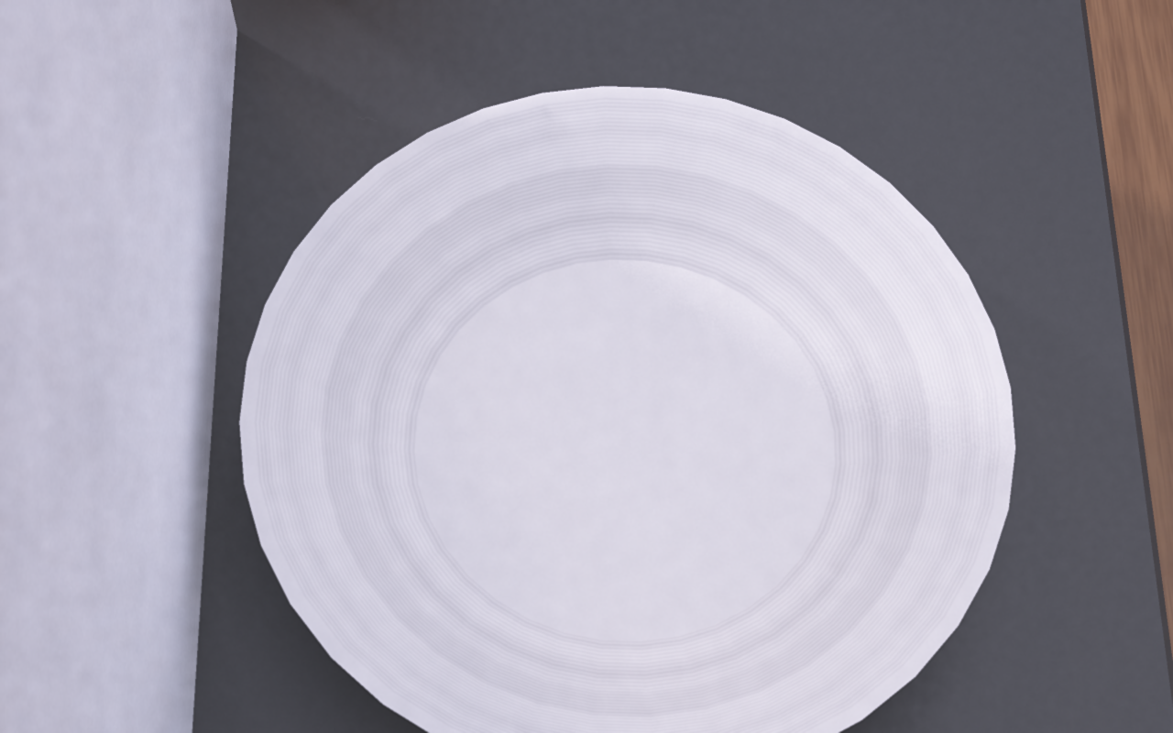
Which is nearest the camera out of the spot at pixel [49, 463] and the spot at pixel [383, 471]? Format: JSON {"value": "spot at pixel [49, 463]"}
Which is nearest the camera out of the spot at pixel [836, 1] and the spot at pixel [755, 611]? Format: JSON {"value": "spot at pixel [755, 611]"}
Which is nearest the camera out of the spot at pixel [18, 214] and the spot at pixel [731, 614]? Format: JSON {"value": "spot at pixel [18, 214]"}
